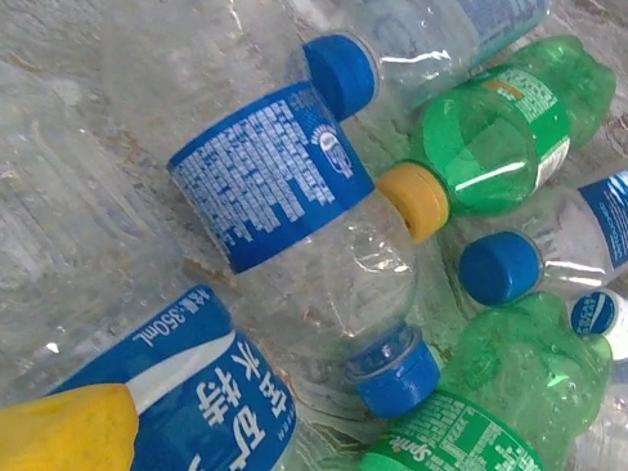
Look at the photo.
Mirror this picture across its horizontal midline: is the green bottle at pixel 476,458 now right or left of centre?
right
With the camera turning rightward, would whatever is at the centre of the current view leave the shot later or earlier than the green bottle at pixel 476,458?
earlier
